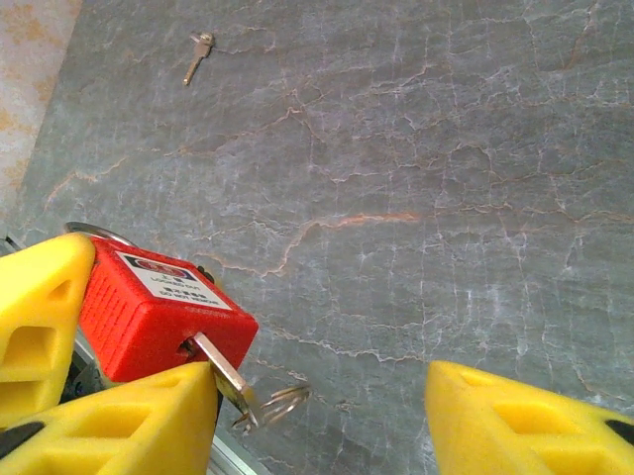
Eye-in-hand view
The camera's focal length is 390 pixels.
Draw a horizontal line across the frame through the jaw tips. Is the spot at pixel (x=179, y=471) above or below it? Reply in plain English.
The spot at pixel (x=179, y=471) appears below the jaw tips in the frame.
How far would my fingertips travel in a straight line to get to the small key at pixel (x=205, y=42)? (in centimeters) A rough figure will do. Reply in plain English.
The separation between the fingertips and the small key at pixel (x=205, y=42) measures 36 cm.
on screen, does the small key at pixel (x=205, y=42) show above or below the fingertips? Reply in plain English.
The small key at pixel (x=205, y=42) appears above the fingertips in the shot.
